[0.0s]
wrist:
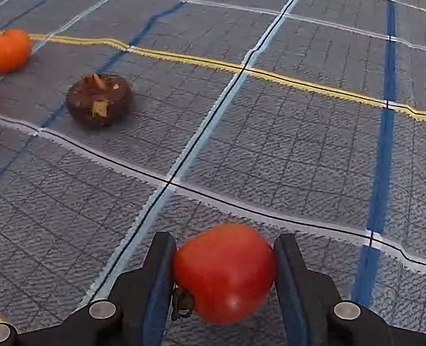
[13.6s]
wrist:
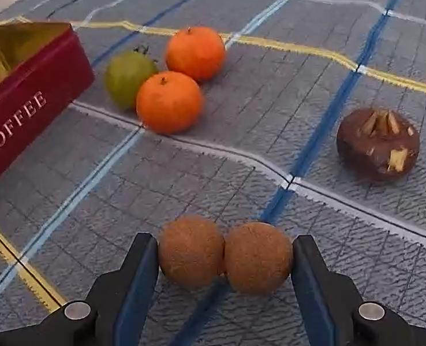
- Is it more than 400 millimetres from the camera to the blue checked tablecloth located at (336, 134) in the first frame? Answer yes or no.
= No
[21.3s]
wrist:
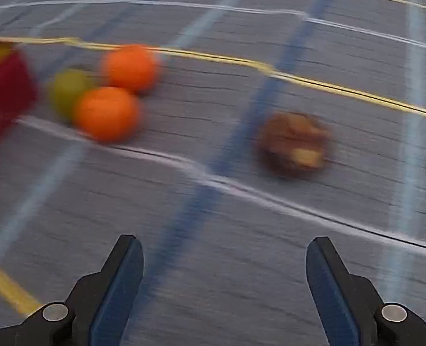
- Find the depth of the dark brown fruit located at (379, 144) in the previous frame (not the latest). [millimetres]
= 148
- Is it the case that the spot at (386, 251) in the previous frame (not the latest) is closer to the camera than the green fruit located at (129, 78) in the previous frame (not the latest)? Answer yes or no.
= Yes
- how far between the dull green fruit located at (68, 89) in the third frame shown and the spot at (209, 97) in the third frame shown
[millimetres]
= 100
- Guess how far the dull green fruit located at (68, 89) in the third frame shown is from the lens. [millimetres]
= 227
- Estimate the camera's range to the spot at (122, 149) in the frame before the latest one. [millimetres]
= 208
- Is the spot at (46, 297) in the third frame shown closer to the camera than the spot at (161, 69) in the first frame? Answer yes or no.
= Yes
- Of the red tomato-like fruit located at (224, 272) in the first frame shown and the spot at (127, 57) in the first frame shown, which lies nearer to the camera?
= red tomato-like fruit located at (224, 272) in the first frame shown
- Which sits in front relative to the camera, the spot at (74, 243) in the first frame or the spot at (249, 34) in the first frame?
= spot at (74, 243) in the first frame
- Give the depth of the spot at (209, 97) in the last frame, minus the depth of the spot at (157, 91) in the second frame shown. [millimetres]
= 57
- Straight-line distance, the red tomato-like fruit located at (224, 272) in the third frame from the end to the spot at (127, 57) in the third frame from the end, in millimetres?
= 222
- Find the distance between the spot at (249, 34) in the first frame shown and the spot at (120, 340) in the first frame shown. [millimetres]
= 270
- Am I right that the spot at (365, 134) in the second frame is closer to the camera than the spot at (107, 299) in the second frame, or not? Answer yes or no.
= No
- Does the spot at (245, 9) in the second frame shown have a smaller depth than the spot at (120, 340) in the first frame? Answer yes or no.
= No
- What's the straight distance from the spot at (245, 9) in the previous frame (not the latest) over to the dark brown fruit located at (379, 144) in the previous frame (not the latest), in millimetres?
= 222
